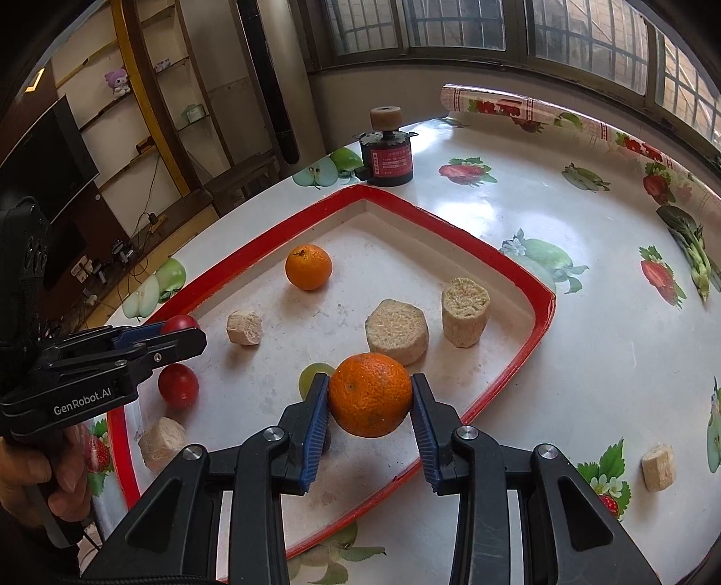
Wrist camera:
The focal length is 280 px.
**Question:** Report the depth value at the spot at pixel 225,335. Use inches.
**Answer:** Around 7.7 inches.

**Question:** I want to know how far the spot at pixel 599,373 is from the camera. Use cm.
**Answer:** Around 13.3 centimetres.

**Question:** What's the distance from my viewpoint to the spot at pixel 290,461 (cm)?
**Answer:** Around 7.0 centimetres.

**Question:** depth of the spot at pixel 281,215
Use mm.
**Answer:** Around 282 millimetres.

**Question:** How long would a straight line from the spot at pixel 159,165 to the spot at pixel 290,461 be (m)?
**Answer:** Around 2.103 metres.

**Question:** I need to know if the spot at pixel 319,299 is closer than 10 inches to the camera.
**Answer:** Yes.

